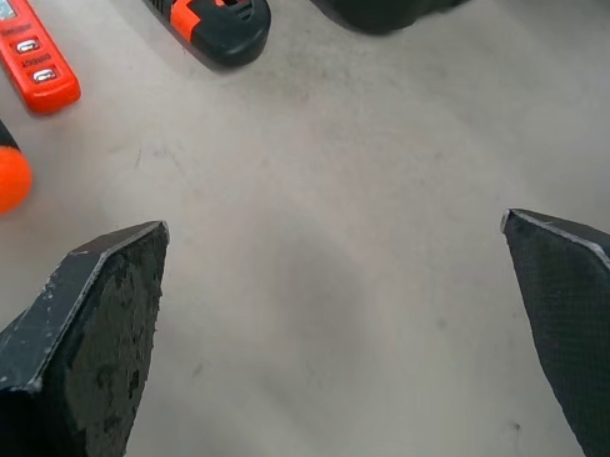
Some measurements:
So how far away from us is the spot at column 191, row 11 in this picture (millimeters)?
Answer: Somewhere near 176 mm.
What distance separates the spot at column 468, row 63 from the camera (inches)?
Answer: Looks like 8.7 in.
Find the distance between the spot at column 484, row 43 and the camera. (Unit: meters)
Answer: It's 0.232 m away.
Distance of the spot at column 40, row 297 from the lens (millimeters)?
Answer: It's 65 mm away.
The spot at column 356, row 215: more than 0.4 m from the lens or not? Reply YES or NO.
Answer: NO.
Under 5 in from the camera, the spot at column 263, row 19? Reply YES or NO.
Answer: NO.
